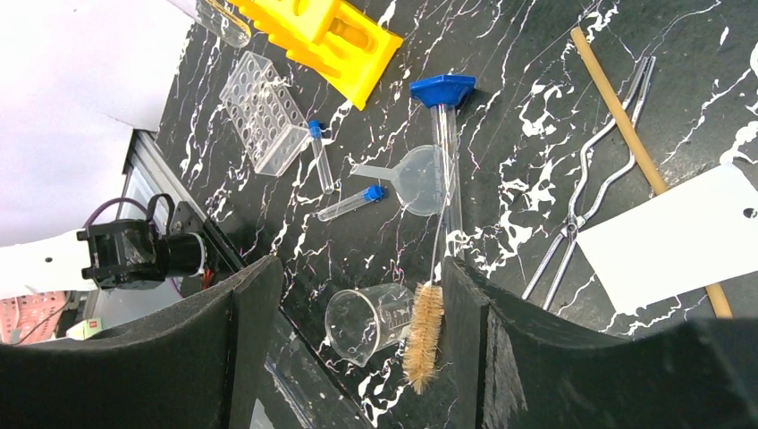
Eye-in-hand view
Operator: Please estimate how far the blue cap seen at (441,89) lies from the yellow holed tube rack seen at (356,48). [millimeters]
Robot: 128
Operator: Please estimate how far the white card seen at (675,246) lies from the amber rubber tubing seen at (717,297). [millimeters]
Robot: 36
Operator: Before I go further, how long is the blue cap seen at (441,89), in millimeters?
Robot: 50
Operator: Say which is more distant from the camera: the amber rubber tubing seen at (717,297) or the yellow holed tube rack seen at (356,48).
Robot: yellow holed tube rack
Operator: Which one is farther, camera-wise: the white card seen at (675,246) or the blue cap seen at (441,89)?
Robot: blue cap
